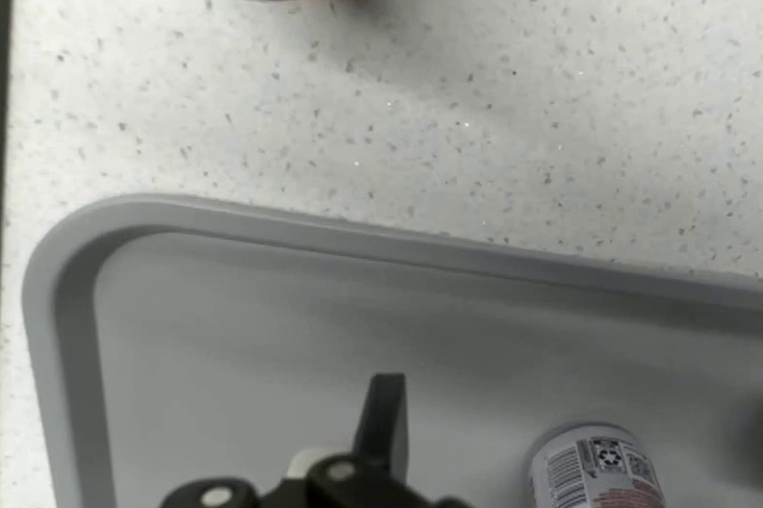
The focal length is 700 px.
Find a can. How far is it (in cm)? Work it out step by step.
Position in the image: (599, 503)
Opposite edges: (533, 496), (657, 480)
Size in the image = √((657 − 533)² + (496 − 480)²) = 125 px
Physical size ≈ 5.2 cm
Distance = focal length × physical size / size in the image = 700 × 5.2 / 125 = 29.1 cm
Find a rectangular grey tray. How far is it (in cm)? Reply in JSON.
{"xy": [219, 314], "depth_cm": 28.5}
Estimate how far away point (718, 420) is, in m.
0.32
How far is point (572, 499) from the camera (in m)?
0.28
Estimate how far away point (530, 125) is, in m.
0.25
